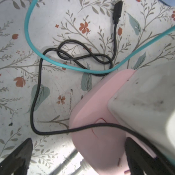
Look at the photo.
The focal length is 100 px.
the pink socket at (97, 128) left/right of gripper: right
